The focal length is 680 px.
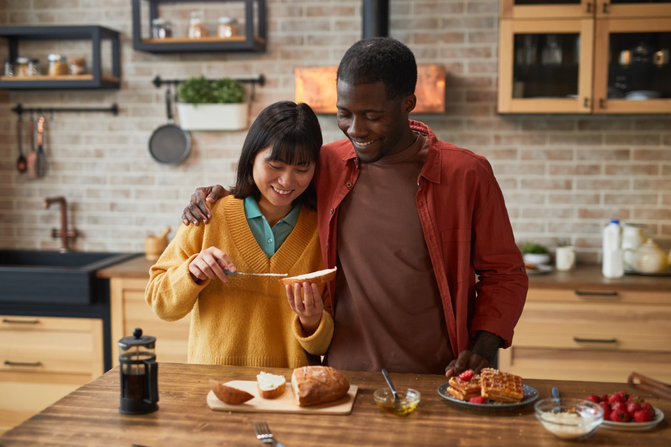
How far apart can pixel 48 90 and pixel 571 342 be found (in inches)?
125

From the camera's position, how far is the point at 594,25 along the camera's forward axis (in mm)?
3281

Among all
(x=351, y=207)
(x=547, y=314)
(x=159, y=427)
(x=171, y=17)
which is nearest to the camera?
(x=159, y=427)

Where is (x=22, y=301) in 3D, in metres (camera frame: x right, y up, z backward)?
(-1.55, -0.39, -3.35)

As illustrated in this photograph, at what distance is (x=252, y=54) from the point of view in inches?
149

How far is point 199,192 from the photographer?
78.9 inches

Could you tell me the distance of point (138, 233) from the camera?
157 inches

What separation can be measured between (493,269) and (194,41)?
7.66 ft

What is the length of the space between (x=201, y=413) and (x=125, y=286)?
2.01 meters

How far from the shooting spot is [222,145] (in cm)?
386

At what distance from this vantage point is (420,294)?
1.89 metres

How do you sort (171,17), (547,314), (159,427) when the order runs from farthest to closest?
(171,17), (547,314), (159,427)

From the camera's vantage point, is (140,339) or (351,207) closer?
(140,339)

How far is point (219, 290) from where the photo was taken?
1.91m

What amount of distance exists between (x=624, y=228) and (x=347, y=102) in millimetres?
2371

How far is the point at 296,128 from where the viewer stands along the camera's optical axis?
1.87 meters

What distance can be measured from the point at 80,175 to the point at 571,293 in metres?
2.80

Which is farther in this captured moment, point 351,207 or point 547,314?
point 547,314

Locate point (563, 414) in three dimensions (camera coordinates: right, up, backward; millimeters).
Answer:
(477, -401, -1415)

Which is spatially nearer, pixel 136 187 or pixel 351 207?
pixel 351 207

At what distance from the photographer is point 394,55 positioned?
70.2 inches

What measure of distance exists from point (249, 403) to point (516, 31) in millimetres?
2486

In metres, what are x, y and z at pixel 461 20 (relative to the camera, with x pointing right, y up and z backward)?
(0.68, 1.09, -3.63)
